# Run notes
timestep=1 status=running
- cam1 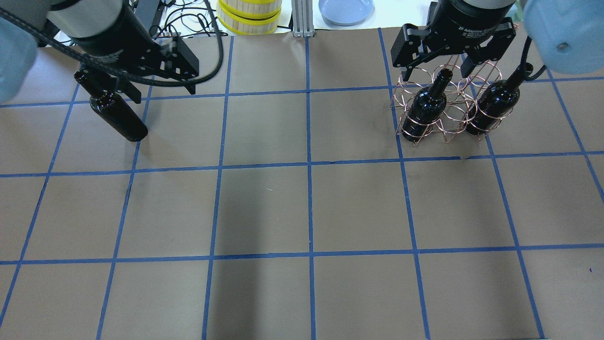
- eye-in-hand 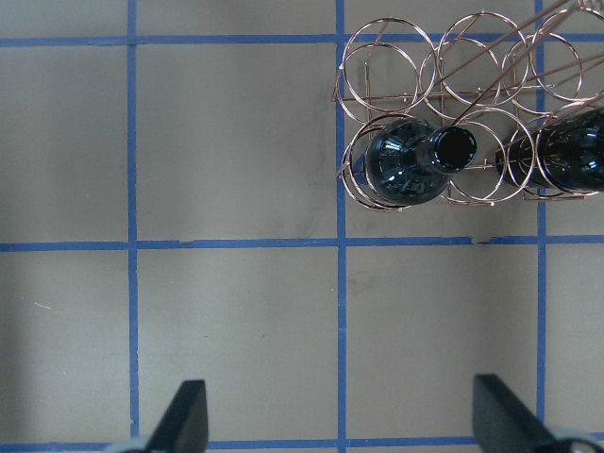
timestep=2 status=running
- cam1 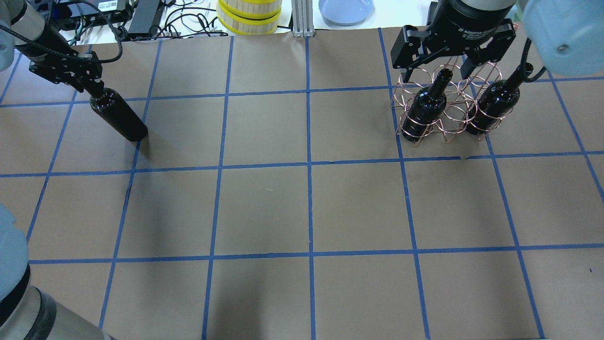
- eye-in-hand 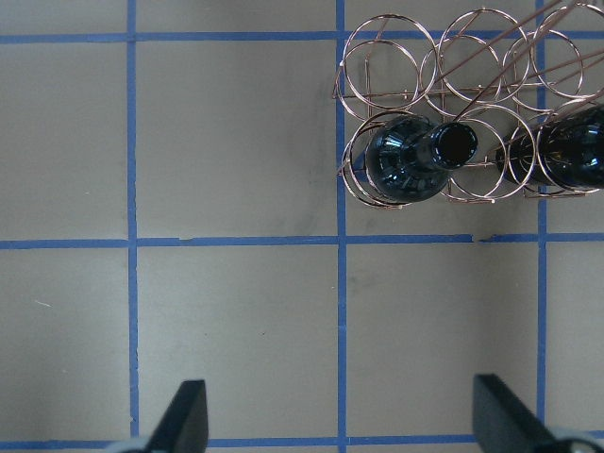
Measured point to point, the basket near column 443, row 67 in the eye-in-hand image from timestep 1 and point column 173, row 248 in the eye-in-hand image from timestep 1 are 15 in apart.
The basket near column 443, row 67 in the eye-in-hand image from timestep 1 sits 20 in from the camera.
